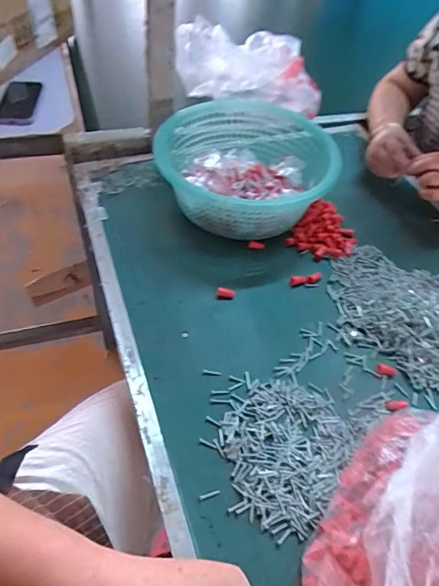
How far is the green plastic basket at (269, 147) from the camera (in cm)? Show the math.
Endpoints: (153, 160), (342, 160)
True size ≈ 31.6 cm
Apparent size = 342 − 153 = 189 px
Focal length ≈ 420 px
Depth = focal length × true size / apparent size = 420 × 31.6 / 189 = 70.2 cm
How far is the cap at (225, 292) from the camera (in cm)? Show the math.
Endpoints: (216, 292), (235, 294)
True size ≈ 2.6 cm
Apparent size = √((235 − 216)² + (294 − 292)²) = 19 px
Depth = focal length × true size / apparent size = 420 × 2.6 / 19 = 57.5 cm
